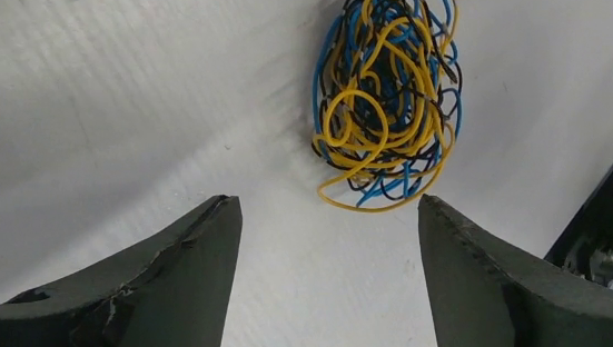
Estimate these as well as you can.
| the point at (306, 161) depth estimate | 0.22 meters |
| direct distance the point at (273, 257)–the point at (357, 217) | 0.05 meters |
| the point at (595, 216) vs the point at (314, 169) depth delta | 0.21 meters |
| the point at (357, 217) distance from lens | 0.24 meters |
| 3D distance between the point at (306, 161) and the point at (165, 62) | 0.08 meters |
